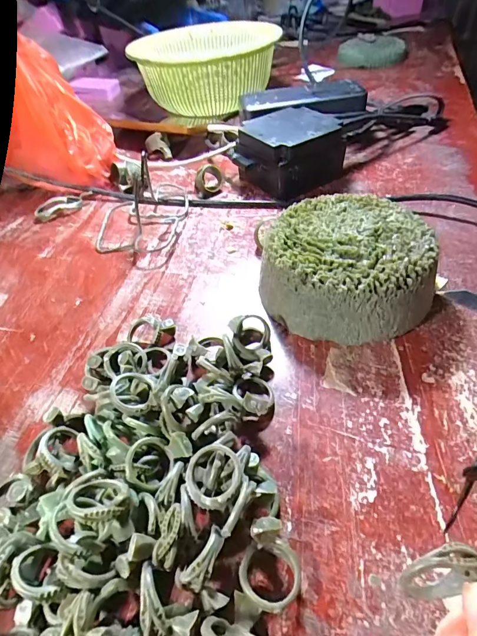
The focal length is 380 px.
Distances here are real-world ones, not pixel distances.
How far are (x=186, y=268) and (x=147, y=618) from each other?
0.216 metres

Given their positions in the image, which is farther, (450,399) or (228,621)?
(450,399)

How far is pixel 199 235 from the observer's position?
0.319 meters

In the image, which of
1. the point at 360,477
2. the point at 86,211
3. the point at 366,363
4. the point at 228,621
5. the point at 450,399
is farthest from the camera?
the point at 86,211

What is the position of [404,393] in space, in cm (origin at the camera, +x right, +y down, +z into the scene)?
(8.8, 4.0, 20.2)

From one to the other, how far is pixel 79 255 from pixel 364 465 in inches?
10.43

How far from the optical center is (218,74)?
0.448 meters

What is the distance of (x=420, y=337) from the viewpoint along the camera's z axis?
22.7cm

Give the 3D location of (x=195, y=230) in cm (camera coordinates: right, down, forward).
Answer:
(-3.7, -7.5, 32.6)

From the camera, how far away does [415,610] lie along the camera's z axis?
139mm

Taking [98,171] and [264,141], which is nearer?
[264,141]

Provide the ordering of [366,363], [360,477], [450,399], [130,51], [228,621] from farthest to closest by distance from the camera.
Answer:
[130,51] → [366,363] → [450,399] → [360,477] → [228,621]

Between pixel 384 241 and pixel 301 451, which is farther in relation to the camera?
pixel 384 241

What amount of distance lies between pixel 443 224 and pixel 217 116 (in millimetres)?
330

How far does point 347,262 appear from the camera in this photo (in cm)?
21.1

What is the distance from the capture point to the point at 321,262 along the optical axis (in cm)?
21.5

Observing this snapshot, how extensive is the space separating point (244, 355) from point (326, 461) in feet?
0.242

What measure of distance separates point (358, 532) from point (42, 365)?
0.650 ft

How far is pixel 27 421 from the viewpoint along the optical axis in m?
0.209

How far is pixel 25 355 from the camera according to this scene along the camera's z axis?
243 mm

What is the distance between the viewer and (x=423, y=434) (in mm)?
186

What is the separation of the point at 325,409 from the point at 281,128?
260 mm

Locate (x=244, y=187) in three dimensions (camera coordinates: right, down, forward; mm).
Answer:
(6, -128, 374)
